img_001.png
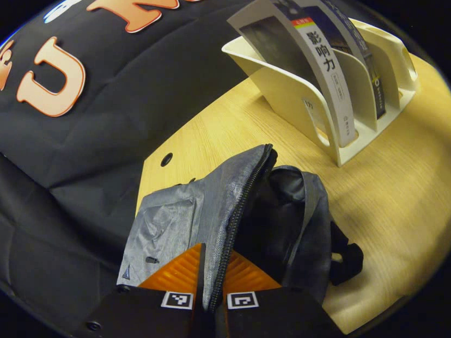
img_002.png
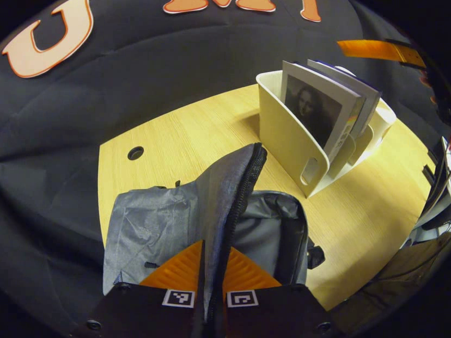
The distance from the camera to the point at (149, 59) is 15 inches.
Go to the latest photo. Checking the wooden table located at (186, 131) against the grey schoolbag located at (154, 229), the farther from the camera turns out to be the wooden table.
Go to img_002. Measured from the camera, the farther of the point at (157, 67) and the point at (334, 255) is the point at (157, 67).
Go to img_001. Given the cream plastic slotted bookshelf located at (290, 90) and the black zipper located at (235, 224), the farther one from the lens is the cream plastic slotted bookshelf.
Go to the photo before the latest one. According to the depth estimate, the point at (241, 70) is 21 inches from the camera.
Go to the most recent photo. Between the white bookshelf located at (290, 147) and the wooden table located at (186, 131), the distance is 13 inches.
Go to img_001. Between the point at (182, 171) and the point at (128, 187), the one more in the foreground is the point at (182, 171).
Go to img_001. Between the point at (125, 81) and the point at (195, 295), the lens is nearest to the point at (195, 295).
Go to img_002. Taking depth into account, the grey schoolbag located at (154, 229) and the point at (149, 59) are 20 inches apart.
